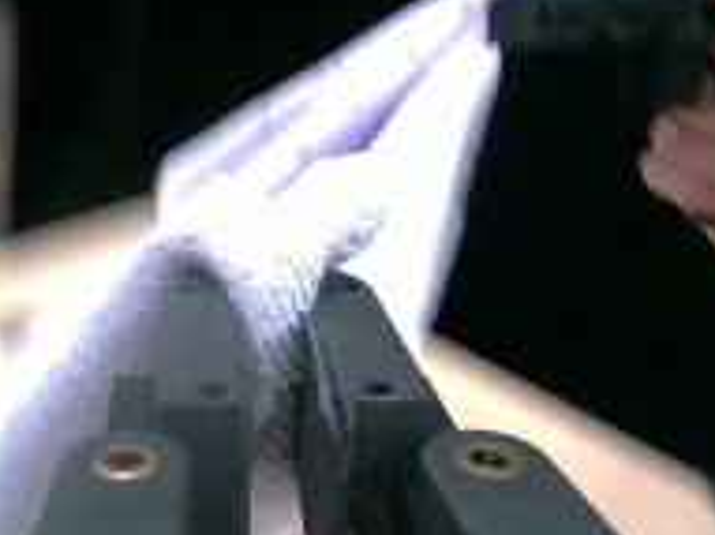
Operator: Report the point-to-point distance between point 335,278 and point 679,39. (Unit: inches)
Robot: 10.4 inches
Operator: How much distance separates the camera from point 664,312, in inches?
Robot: 40.5 inches
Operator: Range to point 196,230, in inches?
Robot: 4.6 inches
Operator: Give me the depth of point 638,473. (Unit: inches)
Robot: 23.6 inches
